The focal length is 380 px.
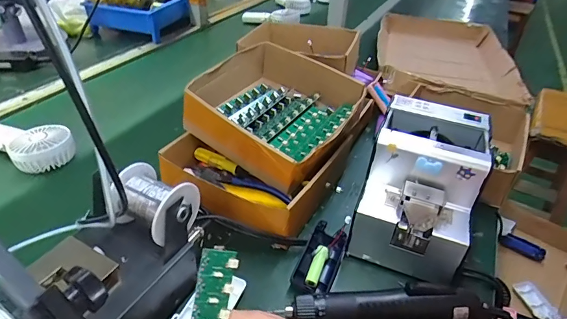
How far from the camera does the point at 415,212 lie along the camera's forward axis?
16.87 inches

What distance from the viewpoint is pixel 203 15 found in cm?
112.7

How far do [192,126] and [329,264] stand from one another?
0.264 m

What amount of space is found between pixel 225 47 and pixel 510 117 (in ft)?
2.802

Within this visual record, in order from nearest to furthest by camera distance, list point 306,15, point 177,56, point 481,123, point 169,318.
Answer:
point 169,318 → point 481,123 → point 177,56 → point 306,15

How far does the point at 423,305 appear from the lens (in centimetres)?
39.3

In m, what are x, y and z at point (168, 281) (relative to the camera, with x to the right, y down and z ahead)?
(-0.117, 0.125, 0.395)

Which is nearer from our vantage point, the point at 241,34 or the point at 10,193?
the point at 10,193

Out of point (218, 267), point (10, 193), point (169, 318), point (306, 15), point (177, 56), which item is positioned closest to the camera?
point (218, 267)

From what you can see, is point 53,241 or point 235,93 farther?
point 235,93

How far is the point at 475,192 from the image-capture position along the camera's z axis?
427mm

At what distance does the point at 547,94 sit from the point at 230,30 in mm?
1103

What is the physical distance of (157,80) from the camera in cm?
125.8

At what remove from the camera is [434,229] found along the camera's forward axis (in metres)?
0.416

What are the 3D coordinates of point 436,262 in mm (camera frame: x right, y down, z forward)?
(172, 115, 432)

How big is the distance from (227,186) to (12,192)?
0.334m

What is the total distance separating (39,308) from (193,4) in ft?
3.451

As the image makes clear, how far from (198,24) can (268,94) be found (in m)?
0.655

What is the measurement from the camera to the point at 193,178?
486 mm

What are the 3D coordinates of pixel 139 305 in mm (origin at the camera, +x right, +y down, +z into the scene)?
(-139, 142, 373)

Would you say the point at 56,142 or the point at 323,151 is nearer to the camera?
the point at 323,151

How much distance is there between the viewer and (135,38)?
105.0 cm

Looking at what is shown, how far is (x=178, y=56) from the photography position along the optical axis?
1.196 metres
